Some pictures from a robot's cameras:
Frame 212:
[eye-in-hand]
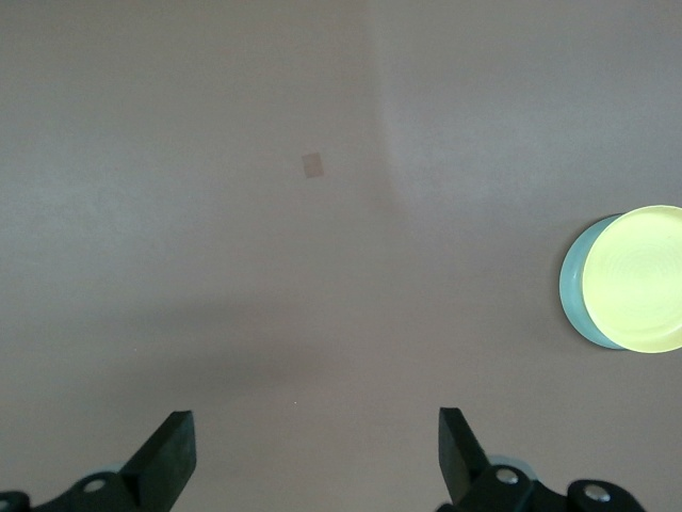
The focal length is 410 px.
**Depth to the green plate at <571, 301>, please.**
0.537 m

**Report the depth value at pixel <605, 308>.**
0.533 m

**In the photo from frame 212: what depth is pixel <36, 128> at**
0.534 m

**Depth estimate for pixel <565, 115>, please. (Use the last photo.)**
0.529 m

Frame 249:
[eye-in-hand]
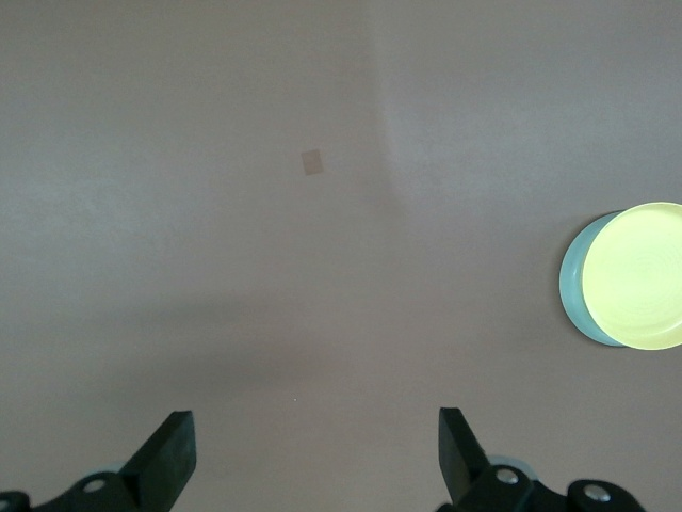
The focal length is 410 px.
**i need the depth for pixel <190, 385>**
0.565 m

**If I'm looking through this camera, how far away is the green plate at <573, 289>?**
0.528 m

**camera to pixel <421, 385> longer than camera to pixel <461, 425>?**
Yes

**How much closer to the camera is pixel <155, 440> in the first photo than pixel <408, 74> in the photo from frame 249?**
0.396 m

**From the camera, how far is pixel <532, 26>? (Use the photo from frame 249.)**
0.517 m

